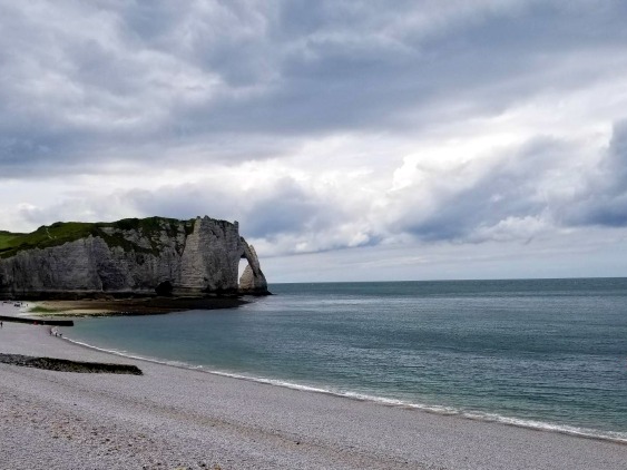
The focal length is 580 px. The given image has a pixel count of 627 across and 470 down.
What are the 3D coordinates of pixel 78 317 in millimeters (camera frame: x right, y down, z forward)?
(-31143, 11066, 78855)

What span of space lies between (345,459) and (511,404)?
1394cm

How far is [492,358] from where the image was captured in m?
44.0

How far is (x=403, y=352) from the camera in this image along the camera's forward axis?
48130 millimetres

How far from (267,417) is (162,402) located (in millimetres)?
4882

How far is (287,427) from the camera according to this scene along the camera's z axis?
21.5 meters

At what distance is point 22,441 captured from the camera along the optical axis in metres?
15.8

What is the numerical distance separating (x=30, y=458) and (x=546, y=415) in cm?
2081

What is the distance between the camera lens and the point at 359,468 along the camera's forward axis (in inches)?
639

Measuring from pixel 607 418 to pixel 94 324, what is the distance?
2398 inches

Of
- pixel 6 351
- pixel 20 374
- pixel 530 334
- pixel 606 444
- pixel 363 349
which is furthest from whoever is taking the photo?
pixel 530 334

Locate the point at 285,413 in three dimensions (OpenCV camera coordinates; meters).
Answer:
(-1.14, 7.42, 24.24)

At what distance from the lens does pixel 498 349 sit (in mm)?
49440

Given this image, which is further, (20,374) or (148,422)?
(20,374)

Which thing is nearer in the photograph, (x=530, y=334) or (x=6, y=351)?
(x=6, y=351)

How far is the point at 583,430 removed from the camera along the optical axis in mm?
22972

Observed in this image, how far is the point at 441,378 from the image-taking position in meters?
35.4

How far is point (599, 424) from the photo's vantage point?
78.9 ft

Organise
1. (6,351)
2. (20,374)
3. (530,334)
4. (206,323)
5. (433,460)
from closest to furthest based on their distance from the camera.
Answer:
(433,460) → (20,374) → (6,351) → (530,334) → (206,323)

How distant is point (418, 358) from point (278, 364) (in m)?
10.9

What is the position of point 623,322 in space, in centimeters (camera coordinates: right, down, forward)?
(4103, 1163, 7567)

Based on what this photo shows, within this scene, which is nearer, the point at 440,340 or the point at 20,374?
the point at 20,374

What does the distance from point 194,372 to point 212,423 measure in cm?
1629
